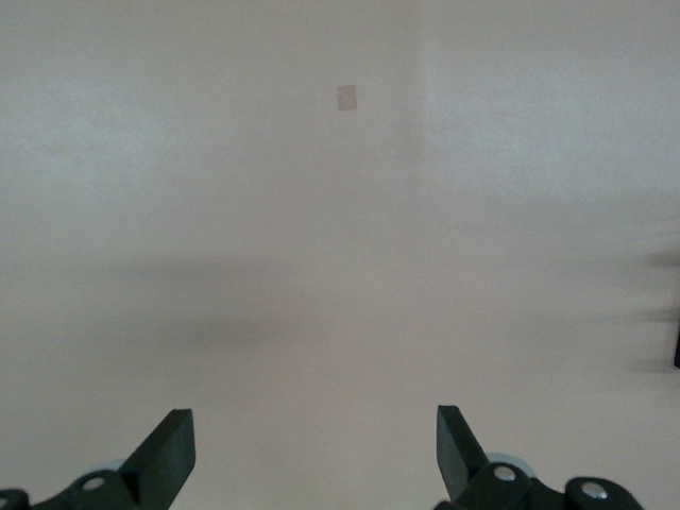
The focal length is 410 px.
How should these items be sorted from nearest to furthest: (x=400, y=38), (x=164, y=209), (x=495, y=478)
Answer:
(x=495, y=478)
(x=400, y=38)
(x=164, y=209)

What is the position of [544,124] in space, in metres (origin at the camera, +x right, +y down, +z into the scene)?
(0.257, -0.172, 0.522)

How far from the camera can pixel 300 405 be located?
587mm

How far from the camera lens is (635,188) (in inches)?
21.00

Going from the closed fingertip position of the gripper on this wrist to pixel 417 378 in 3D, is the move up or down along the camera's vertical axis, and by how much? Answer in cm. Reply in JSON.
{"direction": "down", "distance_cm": 10.5}

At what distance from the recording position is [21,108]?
0.524m

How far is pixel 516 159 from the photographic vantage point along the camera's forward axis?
52.9 cm

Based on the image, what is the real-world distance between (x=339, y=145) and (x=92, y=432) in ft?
1.786

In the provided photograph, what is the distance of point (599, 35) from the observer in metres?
0.503

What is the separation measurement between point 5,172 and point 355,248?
471 mm

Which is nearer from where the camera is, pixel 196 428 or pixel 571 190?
pixel 571 190

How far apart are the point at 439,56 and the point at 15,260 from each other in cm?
62.3

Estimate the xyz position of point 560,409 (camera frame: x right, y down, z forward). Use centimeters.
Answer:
(31.1, 21.5, 58.5)

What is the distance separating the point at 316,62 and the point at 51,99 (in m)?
0.342

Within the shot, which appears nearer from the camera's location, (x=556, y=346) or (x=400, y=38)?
(x=400, y=38)

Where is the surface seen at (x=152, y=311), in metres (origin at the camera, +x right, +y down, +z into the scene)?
(-0.264, 0.072, 0.567)

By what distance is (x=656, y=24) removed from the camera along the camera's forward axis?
501 mm

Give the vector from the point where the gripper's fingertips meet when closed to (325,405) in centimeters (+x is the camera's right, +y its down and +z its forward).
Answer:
(-1.5, 14.6, 42.3)

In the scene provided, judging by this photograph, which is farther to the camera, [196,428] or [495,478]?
[196,428]

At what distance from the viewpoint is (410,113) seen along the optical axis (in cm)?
52.1

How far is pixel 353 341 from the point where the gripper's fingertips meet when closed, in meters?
0.411

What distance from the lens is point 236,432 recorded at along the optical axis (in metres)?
0.595

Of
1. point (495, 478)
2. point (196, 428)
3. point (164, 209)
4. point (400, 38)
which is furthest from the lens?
point (196, 428)

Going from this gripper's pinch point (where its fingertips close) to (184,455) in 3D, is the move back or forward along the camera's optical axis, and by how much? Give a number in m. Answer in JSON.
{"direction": "back", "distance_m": 0.022}

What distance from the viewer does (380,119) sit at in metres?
0.523

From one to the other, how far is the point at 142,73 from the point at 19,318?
0.378m

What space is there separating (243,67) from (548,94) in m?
0.385
